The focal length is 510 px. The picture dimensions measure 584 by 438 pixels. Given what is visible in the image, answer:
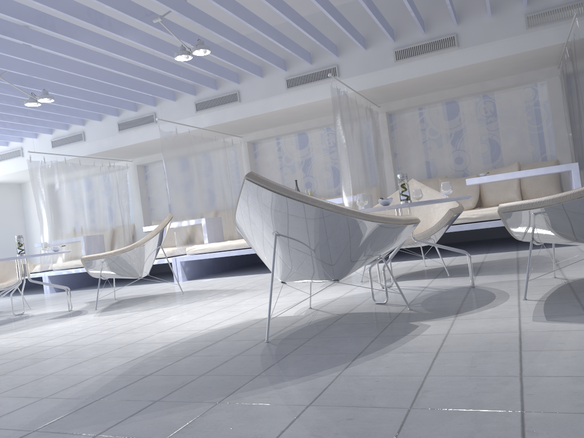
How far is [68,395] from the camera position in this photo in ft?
5.87

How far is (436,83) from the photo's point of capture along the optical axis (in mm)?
6224

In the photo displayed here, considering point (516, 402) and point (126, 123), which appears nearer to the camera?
point (516, 402)

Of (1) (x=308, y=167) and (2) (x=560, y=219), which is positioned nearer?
(2) (x=560, y=219)

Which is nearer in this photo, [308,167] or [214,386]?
[214,386]

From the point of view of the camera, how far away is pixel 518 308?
2237mm

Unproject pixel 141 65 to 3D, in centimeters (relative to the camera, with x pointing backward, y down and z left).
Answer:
(-734, -222, 218)

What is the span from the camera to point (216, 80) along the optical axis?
6885mm

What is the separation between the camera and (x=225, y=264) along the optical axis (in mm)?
6916

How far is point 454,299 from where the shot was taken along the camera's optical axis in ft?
8.74

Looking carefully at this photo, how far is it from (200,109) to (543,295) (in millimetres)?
5503

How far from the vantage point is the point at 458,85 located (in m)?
6.47

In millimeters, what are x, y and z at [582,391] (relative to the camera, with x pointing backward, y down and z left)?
(-1236, 421, -710)

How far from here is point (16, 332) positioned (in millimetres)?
3544

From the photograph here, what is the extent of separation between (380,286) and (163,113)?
16.4 feet

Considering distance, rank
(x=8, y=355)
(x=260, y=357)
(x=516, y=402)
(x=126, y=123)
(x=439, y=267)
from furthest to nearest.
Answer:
1. (x=126, y=123)
2. (x=439, y=267)
3. (x=8, y=355)
4. (x=260, y=357)
5. (x=516, y=402)

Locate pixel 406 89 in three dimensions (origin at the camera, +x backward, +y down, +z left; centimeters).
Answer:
(-635, -162, -144)

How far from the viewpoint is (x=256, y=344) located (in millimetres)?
2213

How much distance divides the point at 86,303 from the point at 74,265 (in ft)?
6.53

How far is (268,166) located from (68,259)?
10.7ft

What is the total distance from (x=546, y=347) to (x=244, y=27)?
18.9ft

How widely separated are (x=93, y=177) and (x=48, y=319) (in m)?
4.31

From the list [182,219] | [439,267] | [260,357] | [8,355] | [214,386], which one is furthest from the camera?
[182,219]
